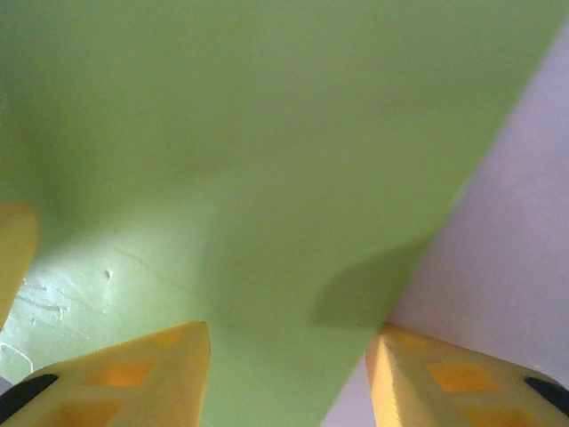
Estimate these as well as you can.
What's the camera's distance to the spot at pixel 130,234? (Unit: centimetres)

10.7 centimetres

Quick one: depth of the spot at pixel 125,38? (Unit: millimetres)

86 millimetres

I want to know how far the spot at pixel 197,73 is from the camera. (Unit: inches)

3.3 inches

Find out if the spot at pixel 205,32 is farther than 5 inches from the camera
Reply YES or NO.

NO

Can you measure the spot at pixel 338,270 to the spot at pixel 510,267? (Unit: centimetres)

3.8 centimetres

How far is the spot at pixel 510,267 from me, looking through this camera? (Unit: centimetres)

7.5 centimetres

